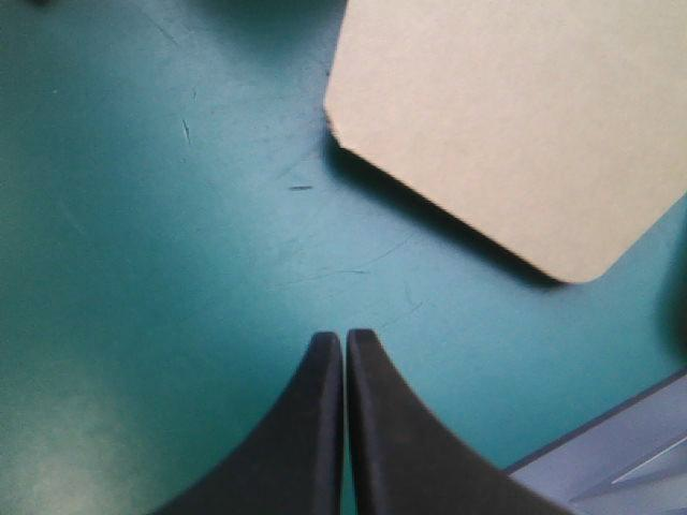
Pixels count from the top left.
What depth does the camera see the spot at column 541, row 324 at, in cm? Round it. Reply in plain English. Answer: The spot at column 541, row 324 sits 21 centimeters from the camera.
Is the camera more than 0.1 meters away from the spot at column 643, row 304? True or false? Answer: true
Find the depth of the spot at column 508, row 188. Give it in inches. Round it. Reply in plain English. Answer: From the viewpoint of this photo, the spot at column 508, row 188 is 8 inches away.
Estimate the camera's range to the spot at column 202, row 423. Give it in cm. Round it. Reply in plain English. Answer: Looking through the camera, the spot at column 202, row 423 is about 19 centimeters away.
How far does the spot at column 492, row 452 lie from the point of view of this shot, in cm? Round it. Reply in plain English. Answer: Relative to the camera, the spot at column 492, row 452 sits at a depth of 19 centimeters.
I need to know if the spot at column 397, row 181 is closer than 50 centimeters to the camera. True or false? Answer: true
